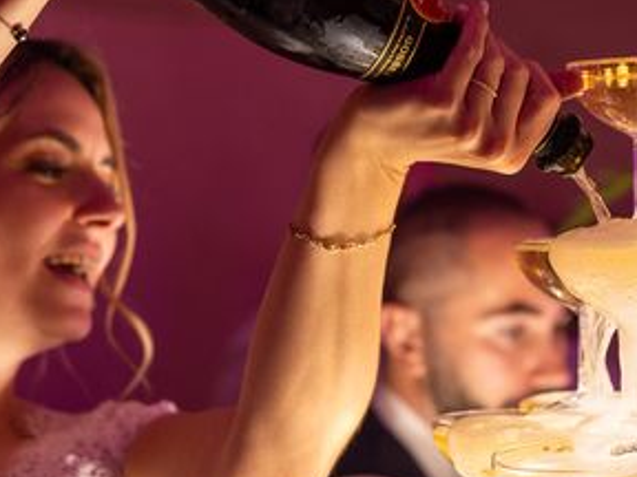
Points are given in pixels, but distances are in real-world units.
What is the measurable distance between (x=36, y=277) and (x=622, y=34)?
194 centimetres

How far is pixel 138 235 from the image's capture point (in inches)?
114

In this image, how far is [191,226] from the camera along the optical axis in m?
3.04

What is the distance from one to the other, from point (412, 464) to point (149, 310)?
525mm

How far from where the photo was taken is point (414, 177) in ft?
11.7

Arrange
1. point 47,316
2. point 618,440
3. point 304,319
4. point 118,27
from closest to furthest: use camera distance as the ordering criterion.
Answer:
1. point 618,440
2. point 304,319
3. point 47,316
4. point 118,27

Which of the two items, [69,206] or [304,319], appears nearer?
[304,319]

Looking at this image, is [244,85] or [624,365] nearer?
[624,365]

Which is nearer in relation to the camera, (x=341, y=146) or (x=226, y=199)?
(x=341, y=146)

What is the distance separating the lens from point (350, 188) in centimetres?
121

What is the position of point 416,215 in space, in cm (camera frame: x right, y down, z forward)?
(17, -4, 295)

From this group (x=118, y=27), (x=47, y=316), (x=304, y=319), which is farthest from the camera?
(x=118, y=27)

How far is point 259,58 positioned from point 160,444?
5.08 feet

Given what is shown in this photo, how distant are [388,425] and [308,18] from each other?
1.81 meters

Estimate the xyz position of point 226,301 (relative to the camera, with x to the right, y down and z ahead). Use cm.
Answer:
(-17, 11, 313)

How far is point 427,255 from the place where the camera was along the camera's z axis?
288 cm

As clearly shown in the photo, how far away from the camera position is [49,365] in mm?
2677

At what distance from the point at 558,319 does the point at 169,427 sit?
4.07ft

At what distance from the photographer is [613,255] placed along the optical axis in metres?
1.05

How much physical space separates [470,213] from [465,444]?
1734mm

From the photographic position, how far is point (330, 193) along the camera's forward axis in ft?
3.99

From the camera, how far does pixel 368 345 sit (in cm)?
138

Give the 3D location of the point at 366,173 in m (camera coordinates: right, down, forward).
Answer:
(0.03, -0.05, 1.19)
